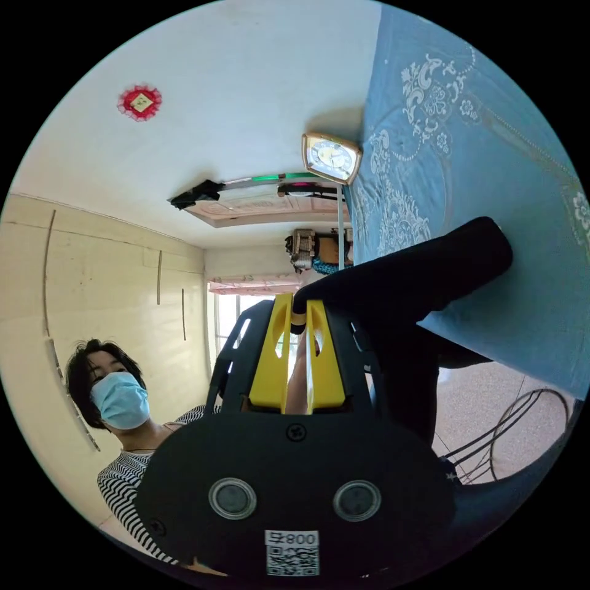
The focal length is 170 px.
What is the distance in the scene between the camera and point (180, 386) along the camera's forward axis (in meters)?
3.169

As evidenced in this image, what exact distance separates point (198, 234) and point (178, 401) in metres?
3.693

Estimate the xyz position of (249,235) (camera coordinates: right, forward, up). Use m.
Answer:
(-0.940, 3.131, 1.255)

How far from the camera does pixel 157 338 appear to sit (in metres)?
2.670

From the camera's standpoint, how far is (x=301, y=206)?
2.125 metres

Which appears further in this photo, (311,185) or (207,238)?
(207,238)

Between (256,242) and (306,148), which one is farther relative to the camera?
(256,242)

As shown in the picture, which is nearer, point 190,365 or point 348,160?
point 348,160

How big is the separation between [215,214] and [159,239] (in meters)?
1.400

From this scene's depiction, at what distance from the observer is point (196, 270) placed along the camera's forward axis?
3807 mm

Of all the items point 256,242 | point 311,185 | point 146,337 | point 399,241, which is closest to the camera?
point 399,241

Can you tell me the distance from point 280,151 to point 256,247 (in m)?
2.855

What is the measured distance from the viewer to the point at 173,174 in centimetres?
111.7

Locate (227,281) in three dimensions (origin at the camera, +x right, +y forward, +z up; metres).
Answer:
(-1.712, 3.935, 0.459)

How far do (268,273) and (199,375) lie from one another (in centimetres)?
325.1

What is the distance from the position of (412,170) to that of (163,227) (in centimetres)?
346.7

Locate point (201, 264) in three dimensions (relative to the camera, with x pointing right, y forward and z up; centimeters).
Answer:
(-247.4, 395.8, 90.8)

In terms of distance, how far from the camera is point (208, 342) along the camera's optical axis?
13.948 feet

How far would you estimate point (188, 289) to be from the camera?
359.7cm

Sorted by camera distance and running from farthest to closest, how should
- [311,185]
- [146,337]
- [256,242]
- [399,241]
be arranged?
[256,242] > [146,337] > [311,185] > [399,241]

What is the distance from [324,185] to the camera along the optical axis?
1.407 m

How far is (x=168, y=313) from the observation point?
117.52 inches

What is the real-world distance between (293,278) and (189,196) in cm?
251.5
